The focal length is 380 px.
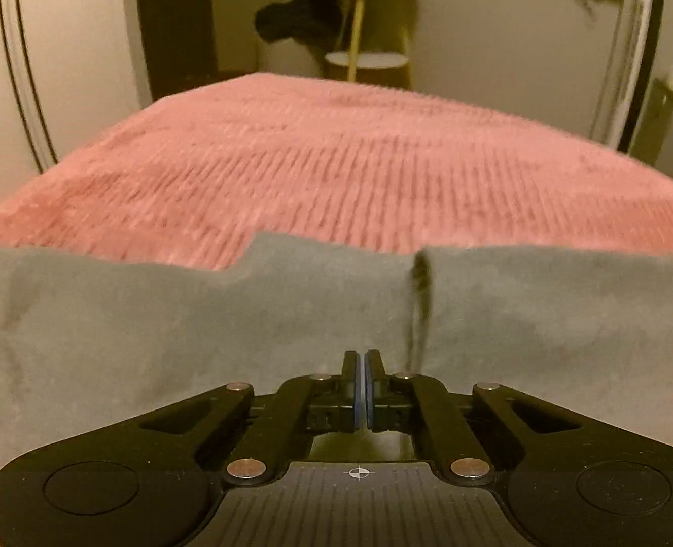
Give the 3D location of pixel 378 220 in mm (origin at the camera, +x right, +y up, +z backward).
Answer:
(34, 43, -305)

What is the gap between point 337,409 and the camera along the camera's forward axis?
0.09 m

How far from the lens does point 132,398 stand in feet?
0.63

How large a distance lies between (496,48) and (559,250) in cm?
174.1

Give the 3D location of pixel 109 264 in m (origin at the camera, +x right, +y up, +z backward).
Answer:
(-0.181, 0.007, -0.265)

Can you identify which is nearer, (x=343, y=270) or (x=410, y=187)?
(x=343, y=270)

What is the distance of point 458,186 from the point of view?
1.125 feet

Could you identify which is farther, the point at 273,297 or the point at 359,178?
the point at 359,178

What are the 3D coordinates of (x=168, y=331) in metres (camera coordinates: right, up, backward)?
(-0.106, -0.037, -0.221)

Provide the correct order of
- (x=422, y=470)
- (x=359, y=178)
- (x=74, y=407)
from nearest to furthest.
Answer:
(x=422, y=470) → (x=74, y=407) → (x=359, y=178)

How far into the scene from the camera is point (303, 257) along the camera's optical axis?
0.24m

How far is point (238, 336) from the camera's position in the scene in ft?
0.70

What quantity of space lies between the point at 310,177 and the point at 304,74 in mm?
1552

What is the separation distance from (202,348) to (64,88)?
4.022 ft

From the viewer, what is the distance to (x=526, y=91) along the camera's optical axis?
59.29 inches

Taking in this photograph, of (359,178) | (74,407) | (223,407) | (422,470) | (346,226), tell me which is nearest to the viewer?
(422,470)

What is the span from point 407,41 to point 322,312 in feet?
5.96

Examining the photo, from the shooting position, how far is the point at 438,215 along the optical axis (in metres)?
0.31

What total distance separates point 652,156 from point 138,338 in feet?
5.41

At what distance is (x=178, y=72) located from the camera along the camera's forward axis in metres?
2.23

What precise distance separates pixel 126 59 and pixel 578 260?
1.46 m

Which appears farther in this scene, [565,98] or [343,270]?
[565,98]

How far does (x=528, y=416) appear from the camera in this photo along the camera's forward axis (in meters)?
0.08
